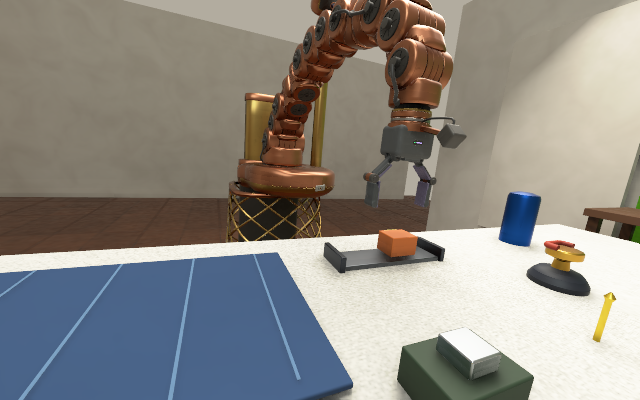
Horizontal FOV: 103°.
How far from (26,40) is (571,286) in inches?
202.70

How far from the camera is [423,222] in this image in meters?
3.769

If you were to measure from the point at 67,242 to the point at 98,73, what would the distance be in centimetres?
251.9

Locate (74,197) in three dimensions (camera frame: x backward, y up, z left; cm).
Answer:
(-354.1, 3.4, 337.6)

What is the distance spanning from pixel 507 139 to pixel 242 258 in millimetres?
2742

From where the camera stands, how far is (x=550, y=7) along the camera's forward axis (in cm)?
209.9

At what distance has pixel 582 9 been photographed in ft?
6.290

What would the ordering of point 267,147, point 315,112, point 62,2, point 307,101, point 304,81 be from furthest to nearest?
1. point 62,2
2. point 315,112
3. point 267,147
4. point 307,101
5. point 304,81

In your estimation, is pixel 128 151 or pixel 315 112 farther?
pixel 128 151

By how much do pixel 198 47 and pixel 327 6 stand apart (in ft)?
11.745

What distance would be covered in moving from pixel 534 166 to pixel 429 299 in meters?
2.468

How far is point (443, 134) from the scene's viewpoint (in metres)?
0.343

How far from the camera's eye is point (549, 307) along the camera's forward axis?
35.6 centimetres

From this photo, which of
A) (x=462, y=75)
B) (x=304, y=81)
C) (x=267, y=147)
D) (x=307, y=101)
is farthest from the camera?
(x=462, y=75)

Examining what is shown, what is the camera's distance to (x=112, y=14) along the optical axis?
331.4cm

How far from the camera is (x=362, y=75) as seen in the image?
4.763m

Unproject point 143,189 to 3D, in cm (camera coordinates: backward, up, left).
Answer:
(-383.6, 15.6, 262.9)

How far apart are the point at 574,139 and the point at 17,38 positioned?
18.935ft

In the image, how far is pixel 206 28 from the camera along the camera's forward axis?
372.0cm

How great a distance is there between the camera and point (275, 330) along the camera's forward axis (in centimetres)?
25.6

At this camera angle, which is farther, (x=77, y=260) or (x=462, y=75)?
(x=462, y=75)

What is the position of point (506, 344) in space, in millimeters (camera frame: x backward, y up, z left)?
(-275, -154, -199)

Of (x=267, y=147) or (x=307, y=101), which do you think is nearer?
(x=307, y=101)
